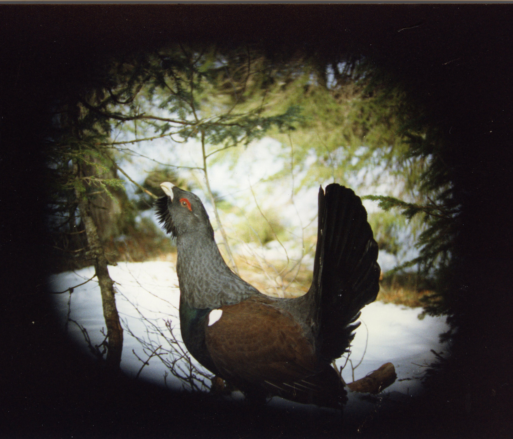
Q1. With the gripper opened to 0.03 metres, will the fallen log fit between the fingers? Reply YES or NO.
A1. NO

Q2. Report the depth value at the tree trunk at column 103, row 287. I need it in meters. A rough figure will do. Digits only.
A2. 1.6

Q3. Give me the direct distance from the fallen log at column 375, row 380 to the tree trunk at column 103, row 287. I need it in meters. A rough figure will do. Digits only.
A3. 1.0

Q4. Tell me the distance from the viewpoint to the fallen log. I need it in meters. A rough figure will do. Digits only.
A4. 1.6

